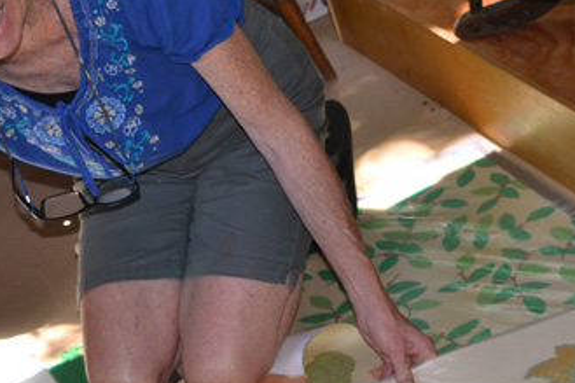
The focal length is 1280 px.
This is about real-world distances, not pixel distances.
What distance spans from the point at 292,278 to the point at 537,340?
1.36 ft

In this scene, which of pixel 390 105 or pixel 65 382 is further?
pixel 390 105

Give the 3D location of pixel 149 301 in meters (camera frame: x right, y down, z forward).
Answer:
(-0.23, 0.19, 2.16)

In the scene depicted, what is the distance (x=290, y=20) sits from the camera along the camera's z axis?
10.2ft

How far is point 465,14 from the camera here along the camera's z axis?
260cm

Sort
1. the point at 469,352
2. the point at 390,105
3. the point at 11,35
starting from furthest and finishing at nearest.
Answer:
the point at 390,105 → the point at 469,352 → the point at 11,35

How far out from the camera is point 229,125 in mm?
2175

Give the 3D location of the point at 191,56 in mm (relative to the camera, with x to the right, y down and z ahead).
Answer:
(-139, -194, 1854)

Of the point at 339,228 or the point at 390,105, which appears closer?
the point at 339,228

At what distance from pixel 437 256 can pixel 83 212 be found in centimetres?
65

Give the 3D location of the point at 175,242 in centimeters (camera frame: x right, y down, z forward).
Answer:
(-19, 9, 219)

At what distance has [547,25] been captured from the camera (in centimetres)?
260

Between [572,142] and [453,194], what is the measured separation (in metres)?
0.28

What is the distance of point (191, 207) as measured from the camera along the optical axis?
2.23 m

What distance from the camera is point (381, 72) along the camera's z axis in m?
3.06

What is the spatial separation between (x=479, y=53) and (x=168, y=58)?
2.66ft

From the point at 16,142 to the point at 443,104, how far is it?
3.64ft

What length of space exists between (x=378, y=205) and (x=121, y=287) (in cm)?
61

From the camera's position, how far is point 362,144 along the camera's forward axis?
9.12ft

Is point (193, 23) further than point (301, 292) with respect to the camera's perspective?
No

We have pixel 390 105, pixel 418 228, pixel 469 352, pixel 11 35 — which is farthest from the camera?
pixel 390 105

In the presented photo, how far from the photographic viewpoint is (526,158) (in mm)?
2534

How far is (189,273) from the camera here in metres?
2.16
